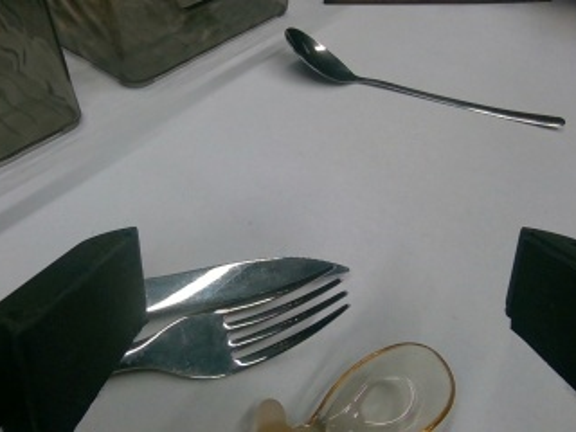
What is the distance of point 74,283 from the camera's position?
2.52 inches

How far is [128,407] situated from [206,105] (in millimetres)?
153

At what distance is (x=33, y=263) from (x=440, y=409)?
0.496 feet

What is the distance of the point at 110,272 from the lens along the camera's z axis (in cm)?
7.4

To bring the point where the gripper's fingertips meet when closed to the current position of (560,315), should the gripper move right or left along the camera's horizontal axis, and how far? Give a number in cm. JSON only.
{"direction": "right", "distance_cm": 4.2}

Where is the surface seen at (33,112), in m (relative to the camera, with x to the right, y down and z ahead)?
(-0.109, -0.044, 0.166)

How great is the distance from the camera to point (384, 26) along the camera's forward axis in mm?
306

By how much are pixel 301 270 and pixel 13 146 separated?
134 millimetres

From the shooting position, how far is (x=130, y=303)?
81 mm

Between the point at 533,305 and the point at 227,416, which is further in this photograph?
the point at 227,416

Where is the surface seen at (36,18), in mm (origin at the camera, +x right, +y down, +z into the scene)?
(-96, -75, 149)

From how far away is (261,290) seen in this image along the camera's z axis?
145 mm

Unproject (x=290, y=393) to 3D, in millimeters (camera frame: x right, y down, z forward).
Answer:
(1, 57, 125)

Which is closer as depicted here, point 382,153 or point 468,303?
point 468,303

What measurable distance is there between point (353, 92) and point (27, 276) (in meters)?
0.194

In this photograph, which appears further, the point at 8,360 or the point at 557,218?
the point at 557,218

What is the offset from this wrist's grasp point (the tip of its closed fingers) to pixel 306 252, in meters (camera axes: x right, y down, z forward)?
(-0.002, 0.008, 0.048)

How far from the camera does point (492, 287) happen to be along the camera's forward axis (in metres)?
0.163

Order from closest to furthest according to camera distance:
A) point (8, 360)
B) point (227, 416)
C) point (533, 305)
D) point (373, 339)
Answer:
1. point (8, 360)
2. point (533, 305)
3. point (227, 416)
4. point (373, 339)

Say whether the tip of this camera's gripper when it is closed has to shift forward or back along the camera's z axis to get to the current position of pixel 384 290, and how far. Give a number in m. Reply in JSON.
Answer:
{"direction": "forward", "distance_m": 0.041}

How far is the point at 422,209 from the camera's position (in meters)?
0.185

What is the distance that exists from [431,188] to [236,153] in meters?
0.099

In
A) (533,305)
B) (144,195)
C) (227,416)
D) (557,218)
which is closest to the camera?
(533,305)

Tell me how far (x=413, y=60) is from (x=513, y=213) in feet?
0.461

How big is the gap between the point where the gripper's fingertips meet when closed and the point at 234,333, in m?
0.047

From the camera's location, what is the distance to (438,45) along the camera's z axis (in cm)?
29.7

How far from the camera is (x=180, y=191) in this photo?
17.3 centimetres
